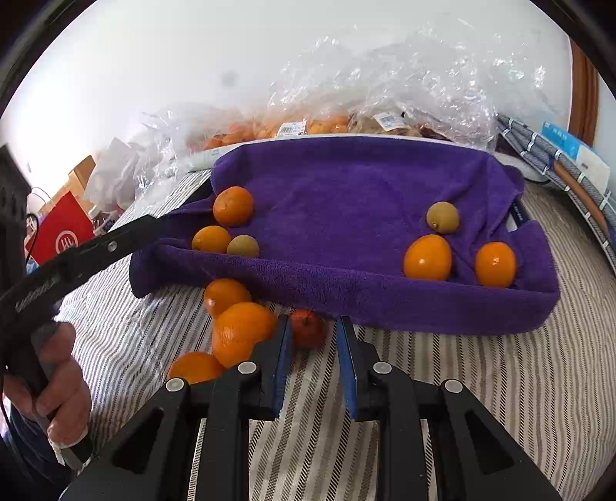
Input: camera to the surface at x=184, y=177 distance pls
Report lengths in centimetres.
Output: Roughly 37.1 centimetres from the viewpoint.
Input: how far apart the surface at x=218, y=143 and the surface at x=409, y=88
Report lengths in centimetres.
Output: Estimated: 33.2 centimetres.
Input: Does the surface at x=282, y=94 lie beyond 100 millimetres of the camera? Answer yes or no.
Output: Yes
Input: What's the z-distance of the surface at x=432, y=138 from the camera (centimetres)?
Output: Estimated at 26.2 centimetres.
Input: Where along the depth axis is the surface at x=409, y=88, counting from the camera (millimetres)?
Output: Close to 264 millimetres.
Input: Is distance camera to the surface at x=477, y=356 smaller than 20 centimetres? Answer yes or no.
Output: Yes
